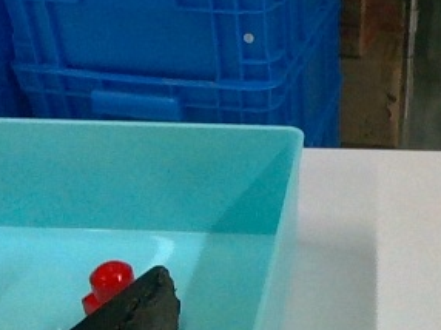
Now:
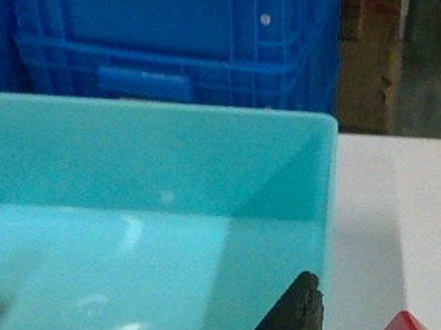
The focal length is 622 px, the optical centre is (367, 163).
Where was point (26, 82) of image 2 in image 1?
[26, 109]
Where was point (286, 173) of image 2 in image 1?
[257, 187]
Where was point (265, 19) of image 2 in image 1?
[249, 37]
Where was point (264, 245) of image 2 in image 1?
[237, 259]
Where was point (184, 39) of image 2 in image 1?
[172, 61]
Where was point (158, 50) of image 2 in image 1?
[147, 72]
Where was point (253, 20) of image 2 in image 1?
[237, 39]
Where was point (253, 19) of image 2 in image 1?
[237, 38]
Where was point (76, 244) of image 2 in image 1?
[54, 262]
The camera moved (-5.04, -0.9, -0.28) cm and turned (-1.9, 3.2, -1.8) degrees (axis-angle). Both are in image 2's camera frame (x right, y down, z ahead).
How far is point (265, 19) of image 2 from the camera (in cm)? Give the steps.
Match in image 1: (249, 37)
Lens distortion: small
Corrected for the turn = (249, 37) rotated by (1.9, -3.2, 1.8) degrees = (216, 9)
Disparity in x = 216 - 265 = -49 px
Pixels from centre = 216 - 367 = -151 px
Depth = (focal length · move right - pixels from centre · move ahead) / disparity = (622 · (-5.04) - (-151) · (-0.28)) / (-49) = (-3134.88 - 42.28) / (-49) = -3177.16 / (-49) = 64.8 cm
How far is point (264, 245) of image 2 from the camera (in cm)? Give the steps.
Match in image 1: (237, 259)
Lens distortion: small
Corrected for the turn = (237, 259) rotated by (1.9, -3.2, 1.8) degrees = (198, 234)
Disparity in x = 198 - 264 = -66 px
Pixels from centre = 198 - 367 = -169 px
Depth = (focal length · move right - pixels from centre · move ahead) / disparity = (622 · (-5.04) - (-169) · (-0.28)) / (-66) = (-3134.88 - 47.32) / (-66) = -3182.2 / (-66) = 48.2 cm
